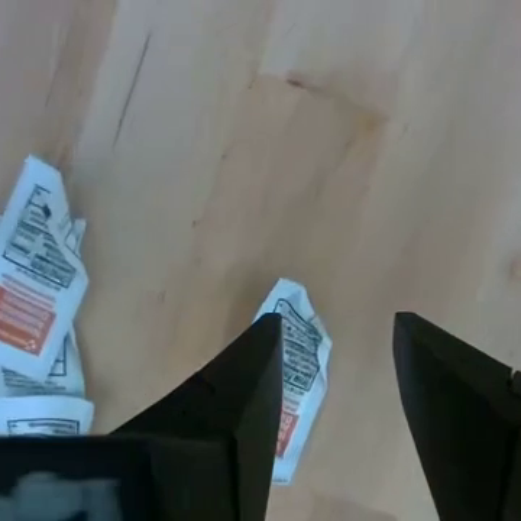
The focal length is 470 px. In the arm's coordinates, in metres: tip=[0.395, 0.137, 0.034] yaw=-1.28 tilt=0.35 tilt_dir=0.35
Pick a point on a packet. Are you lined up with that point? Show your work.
Packet: pixel (295, 379)
Spot straight below the gripper: (340, 316)
Gap right in the picture ≈ -0.014 m
Gap up in the picture ≈ -0.020 m
Picture right, in the arm's axes = (cos(yaw), sin(yaw)) = (cos(-1.28), sin(-1.28)) = (0.287, -0.958)
Picture up, in the arm's axes = (-sin(yaw), cos(yaw)) = (0.958, 0.287)
Move = gap right × picture right + gap up × picture up = -0.014 × (0.287, -0.958) + (-0.020) × (0.958, 0.287) = (-0.023, 0.008) m
Target = tip + move = (0.395, 0.137) + (-0.023, 0.008) = (0.372, 0.145) m
Distance to move = √((-0.023)² + 0.008²) = 0.024 m
Lined up (within 0.02 m)? 0.024 ≥ 0.02, so no
